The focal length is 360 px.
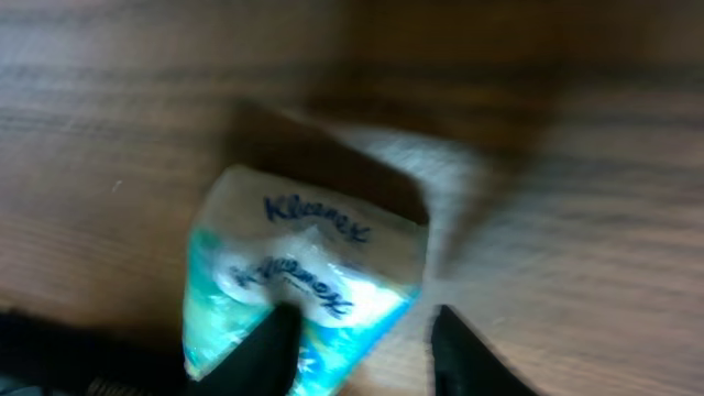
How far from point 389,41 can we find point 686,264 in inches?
3.35

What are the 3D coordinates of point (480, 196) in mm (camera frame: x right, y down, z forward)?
(29, -1, 82)

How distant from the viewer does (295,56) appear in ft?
0.228

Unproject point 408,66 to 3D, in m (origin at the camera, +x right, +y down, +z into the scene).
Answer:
(0.010, -0.025, 0.066)

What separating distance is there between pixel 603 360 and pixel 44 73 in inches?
6.87

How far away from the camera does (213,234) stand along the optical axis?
0.082 meters

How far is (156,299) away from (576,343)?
15.4 cm

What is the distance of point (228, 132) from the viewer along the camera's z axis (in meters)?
0.084

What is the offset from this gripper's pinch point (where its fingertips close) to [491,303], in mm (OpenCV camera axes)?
(41, -3, 9)

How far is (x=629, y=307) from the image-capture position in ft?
0.310

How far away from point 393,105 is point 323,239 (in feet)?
0.103

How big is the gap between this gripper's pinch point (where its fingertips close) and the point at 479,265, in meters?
0.038

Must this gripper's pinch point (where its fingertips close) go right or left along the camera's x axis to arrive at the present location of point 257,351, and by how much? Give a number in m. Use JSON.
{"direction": "left", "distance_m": 0.017}

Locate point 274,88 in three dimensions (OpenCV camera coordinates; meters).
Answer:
(-0.016, -0.023, 0.075)

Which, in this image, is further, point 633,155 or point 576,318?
point 576,318

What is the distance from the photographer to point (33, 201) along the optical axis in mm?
119

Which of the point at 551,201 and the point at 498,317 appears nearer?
the point at 551,201

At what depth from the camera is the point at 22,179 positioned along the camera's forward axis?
112 mm

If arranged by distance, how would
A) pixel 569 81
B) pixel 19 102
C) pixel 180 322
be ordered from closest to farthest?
pixel 569 81 < pixel 19 102 < pixel 180 322

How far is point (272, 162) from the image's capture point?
88 millimetres

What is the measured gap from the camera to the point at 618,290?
9.2 centimetres

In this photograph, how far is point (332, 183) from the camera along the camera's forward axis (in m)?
0.088

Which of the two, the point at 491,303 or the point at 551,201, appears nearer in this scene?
the point at 551,201

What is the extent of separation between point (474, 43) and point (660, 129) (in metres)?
0.038

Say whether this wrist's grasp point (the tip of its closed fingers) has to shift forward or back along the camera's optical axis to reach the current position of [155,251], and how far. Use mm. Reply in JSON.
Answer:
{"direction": "forward", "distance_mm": 28}

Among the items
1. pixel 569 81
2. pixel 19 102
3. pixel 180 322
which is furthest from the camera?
pixel 180 322

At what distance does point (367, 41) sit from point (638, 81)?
4.7cm
